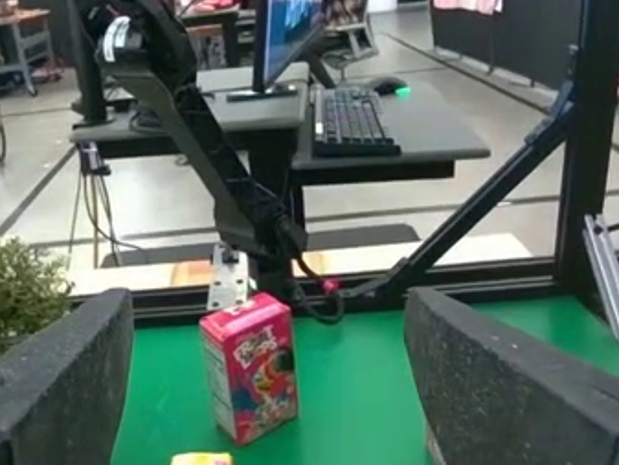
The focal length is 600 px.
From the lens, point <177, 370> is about 66.1 cm away.
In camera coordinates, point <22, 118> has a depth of 501.8 cm.
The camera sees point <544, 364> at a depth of 8.1 cm.
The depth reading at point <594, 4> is 63.4 cm.
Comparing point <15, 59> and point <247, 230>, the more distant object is point <15, 59>.
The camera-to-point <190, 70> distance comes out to 52.4 cm.
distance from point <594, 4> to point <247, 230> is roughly 42.1 cm
